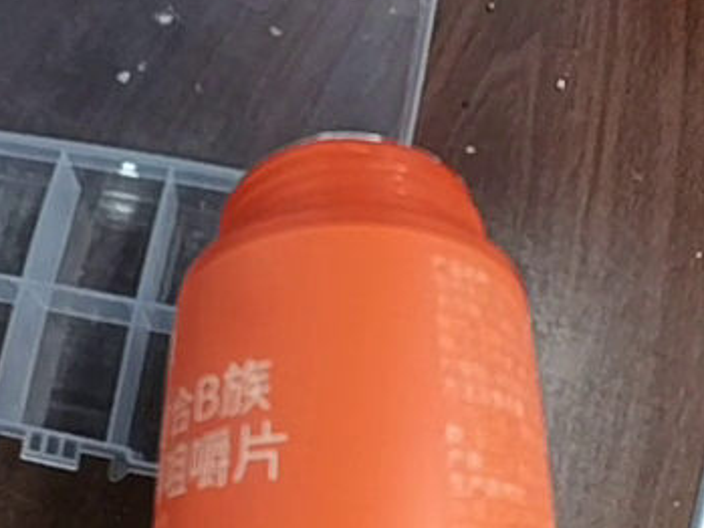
(1) Can you tell how far pixel column 267, row 206 is from the camera in inches? A rough figure will do.
Solution: 4 inches
(2) How far is pixel column 23, row 398 from me, looking through this camera in inches? A rough figure will do.
Solution: 5 inches
(3) Report the depth value at pixel column 126, row 158. Measure in inches. A rough figure will do.
Solution: 6 inches
(4) Would pixel column 142, row 192 be farther from the viewpoint than pixel column 392, row 363?
Solution: yes
(5) Estimate how far from the lens pixel column 132, row 512 is. Measure in inches. A rough figure will do.
Solution: 5 inches
(6) Work out how far pixel column 23, row 398 is from pixel column 45, row 267. Measure in inches. A rough figure will do.
Solution: 1 inch
(7) Let me know the depth of pixel column 45, row 267. Measure in inches. A rough figure will do.
Solution: 6 inches
